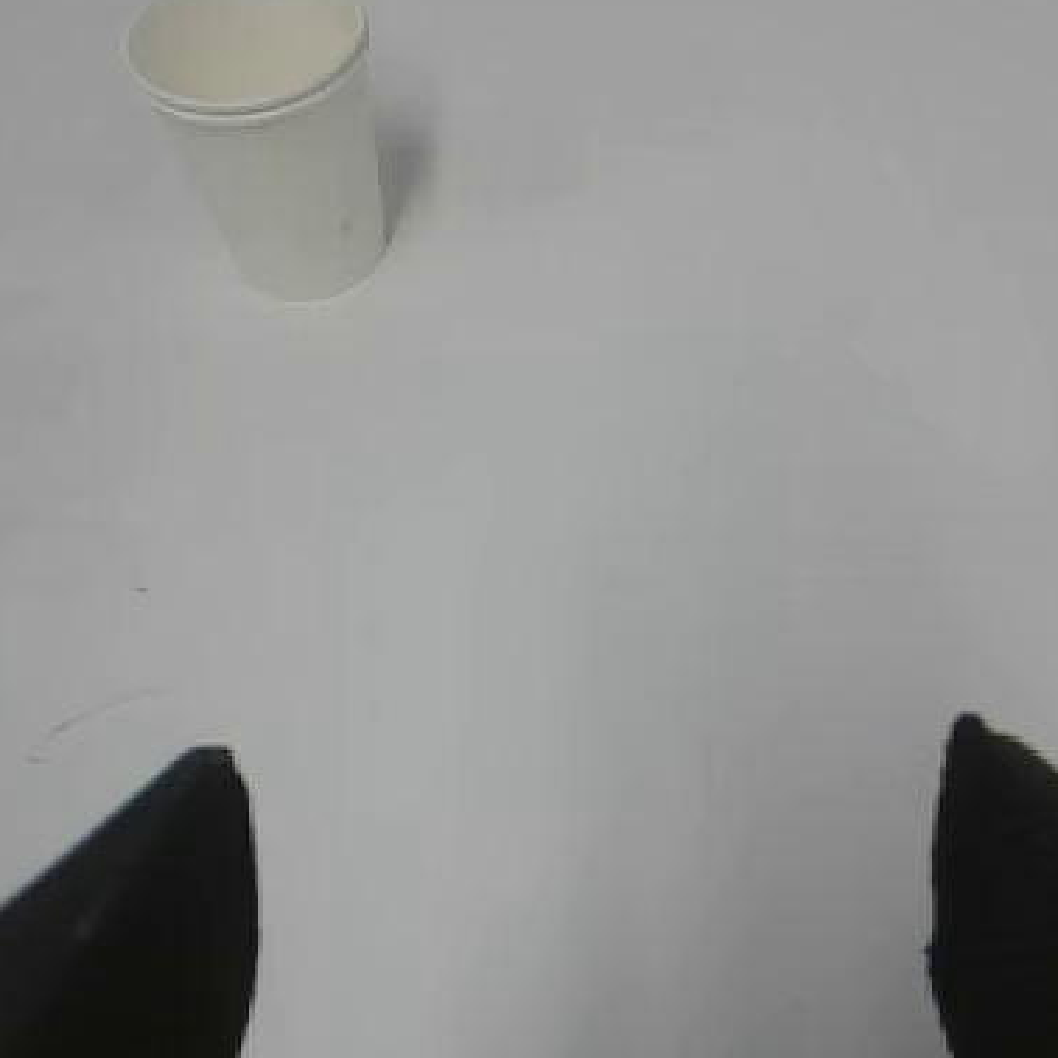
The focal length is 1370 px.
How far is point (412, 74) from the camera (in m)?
0.539
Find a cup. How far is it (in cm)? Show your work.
Pixel: (247, 54)
Endpoints: (189, 173), (364, 79)
Size in pixels = √((364 − 189)² + (173 − 79)²) = 199 px
Physical size ≈ 6.2 cm
Depth = focal length × physical size ÷ size in pixels = 1370 × 6.2 ÷ 199 = 42.7 cm
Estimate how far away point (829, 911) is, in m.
0.339
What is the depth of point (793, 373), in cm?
44.0
